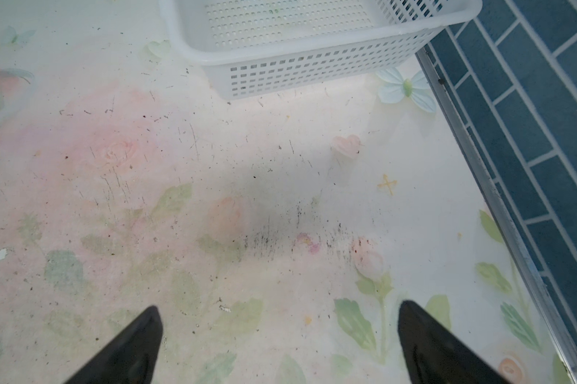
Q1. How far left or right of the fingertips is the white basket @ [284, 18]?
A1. right by 0.7 inches

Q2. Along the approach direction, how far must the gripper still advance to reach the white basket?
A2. 15.8 inches

